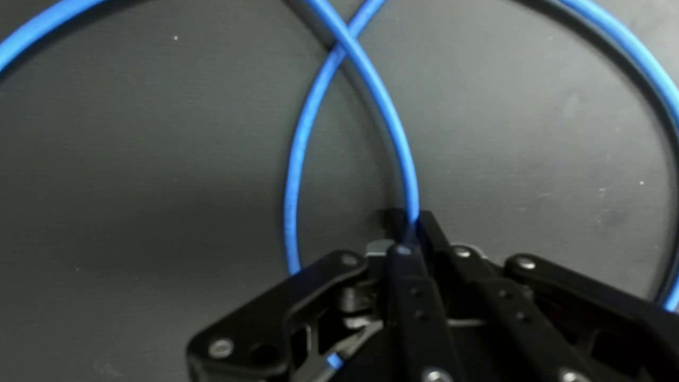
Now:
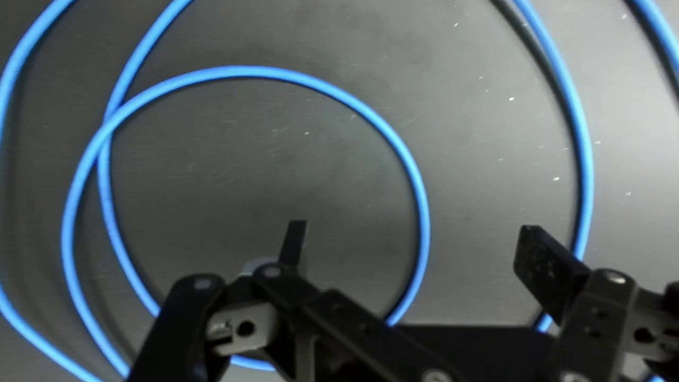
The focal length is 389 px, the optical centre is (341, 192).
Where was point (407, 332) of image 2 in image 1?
on the gripper
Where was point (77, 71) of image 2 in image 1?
[348, 188]
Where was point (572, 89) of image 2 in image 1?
out of view
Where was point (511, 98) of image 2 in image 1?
out of view
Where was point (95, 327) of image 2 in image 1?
out of view
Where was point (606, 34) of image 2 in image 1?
out of view
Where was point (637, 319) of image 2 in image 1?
on the gripper
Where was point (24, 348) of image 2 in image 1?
out of view
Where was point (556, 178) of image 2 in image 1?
out of view
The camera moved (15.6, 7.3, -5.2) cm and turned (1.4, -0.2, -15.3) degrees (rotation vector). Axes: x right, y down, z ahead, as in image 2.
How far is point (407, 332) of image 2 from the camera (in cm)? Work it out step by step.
Match in image 1: it moves with the camera, so can't triangulate
Depth by eye: about 8.9 cm
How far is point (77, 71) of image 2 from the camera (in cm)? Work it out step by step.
Match in image 1: (348, 188)
Lens distortion: small
With the camera's turn undone = (348, 188) rotated by (-1.4, 0.2, 15.3) degrees = (349, 200)
Shift in x = 349 - 77 = 272 px
Pixels from centre = 349 - 341 = 8 px
Depth = (focal length * move right - pixels from centre * move ahead) / shift = (389 * 15.6 - 8 * (-5.2)) / 272 = (6068.4 - (-41.6)) / 272 = 6110 / 272 = 22.5 cm
